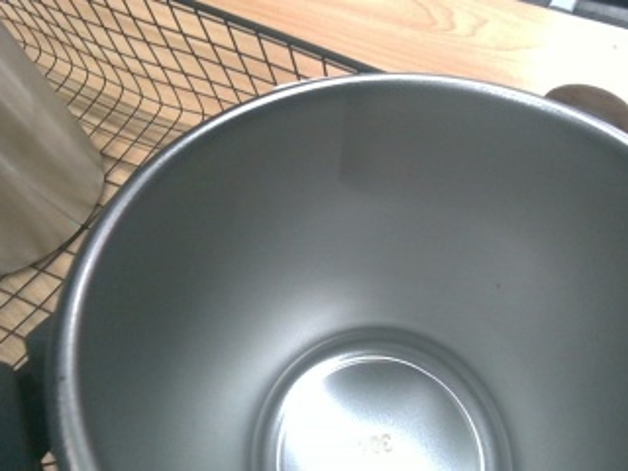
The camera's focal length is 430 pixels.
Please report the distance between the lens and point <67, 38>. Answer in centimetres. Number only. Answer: 27.1
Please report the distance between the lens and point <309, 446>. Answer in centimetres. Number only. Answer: 11.3
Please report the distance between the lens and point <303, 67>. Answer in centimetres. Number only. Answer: 24.4
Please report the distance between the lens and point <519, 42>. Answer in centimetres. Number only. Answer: 24.5
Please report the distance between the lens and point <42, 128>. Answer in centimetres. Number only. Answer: 17.0
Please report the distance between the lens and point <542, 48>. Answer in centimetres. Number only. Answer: 24.2
